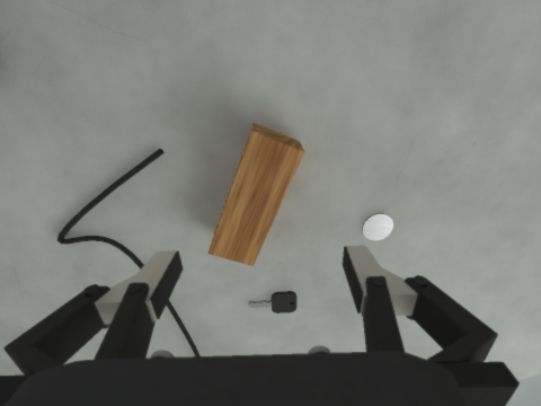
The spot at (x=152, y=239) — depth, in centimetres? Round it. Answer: 21 cm.
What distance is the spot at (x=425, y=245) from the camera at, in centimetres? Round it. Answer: 22 cm.
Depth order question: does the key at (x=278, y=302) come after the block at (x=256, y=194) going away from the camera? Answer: Yes.
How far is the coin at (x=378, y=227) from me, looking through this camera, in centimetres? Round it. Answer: 21 cm.
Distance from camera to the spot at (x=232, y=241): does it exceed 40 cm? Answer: No.
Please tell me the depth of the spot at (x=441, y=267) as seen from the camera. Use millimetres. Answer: 235 mm.
